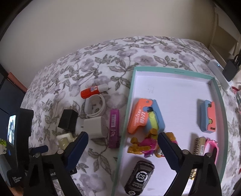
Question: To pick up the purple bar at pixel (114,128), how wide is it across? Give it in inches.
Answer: 0.8

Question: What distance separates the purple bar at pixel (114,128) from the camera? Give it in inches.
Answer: 6.9

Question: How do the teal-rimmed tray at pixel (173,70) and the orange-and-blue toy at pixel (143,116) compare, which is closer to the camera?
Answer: orange-and-blue toy

